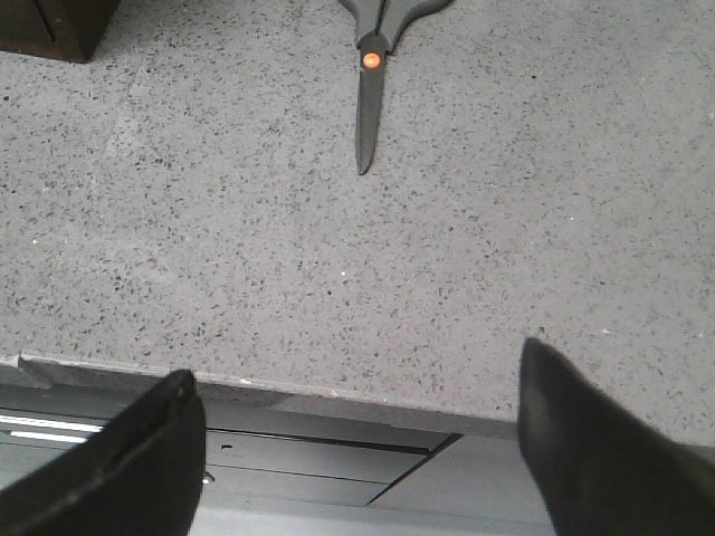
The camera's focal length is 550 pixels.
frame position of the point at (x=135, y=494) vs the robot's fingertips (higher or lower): lower
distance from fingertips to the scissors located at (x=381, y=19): 29.8 cm
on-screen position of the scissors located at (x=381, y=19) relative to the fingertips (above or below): above
